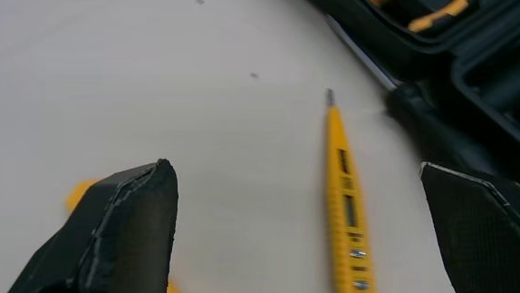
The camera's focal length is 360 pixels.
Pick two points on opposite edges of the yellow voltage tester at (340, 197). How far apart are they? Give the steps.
Physical size ≈ 1.9 cm
Edge pixels: (327, 200), (360, 195)
Apparent size = √((360 − 327)² + (200 − 195)²) = 33 px
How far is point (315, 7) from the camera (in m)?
0.271
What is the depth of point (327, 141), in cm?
21.8
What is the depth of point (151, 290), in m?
0.073
